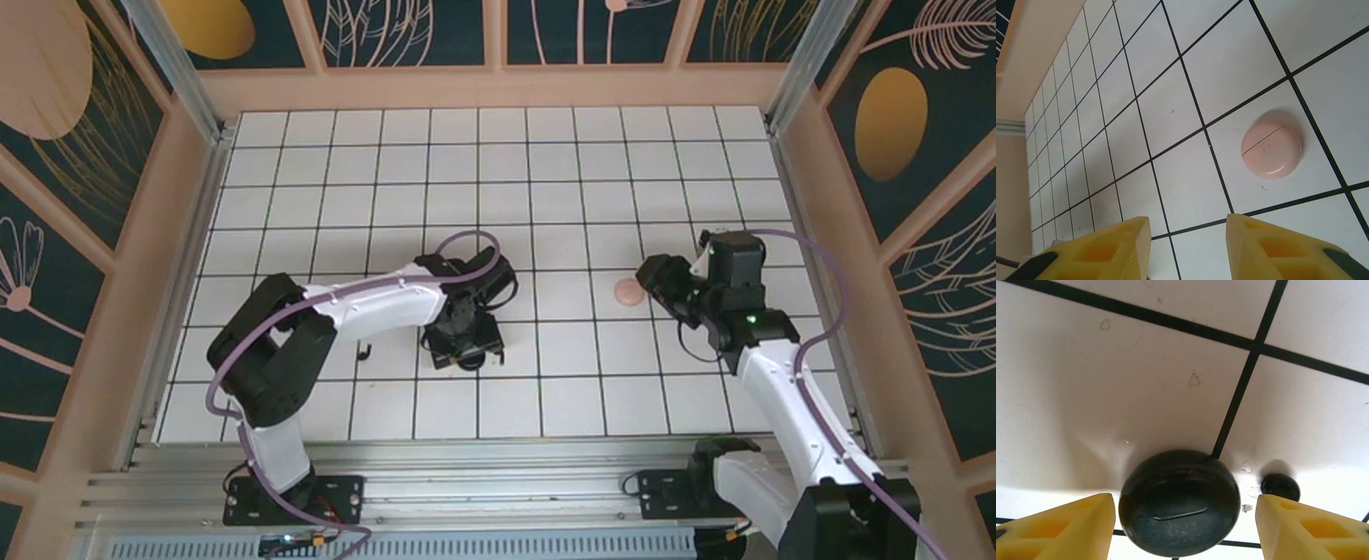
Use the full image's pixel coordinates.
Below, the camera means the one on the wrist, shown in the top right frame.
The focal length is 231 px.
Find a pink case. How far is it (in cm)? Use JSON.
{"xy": [1271, 151], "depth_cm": 18.3}
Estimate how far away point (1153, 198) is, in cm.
31.1
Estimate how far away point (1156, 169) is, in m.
0.311
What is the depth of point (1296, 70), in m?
0.194
